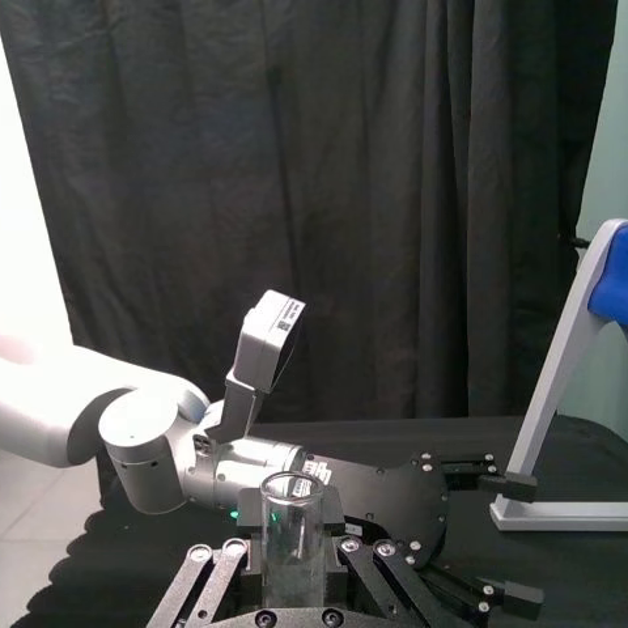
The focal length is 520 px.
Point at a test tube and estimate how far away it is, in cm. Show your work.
Pixel: (292, 496)
Edge pixels: (262, 539), (323, 539)
Size in the image = 323 - 262 = 61 px
Physical size ~ 1.7 cm
Distance = focal length * physical size / size in the image = 520 * 1.7 / 61 = 14.5 cm
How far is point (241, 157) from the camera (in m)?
1.17
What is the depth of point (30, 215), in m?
2.24
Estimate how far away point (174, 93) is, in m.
1.18
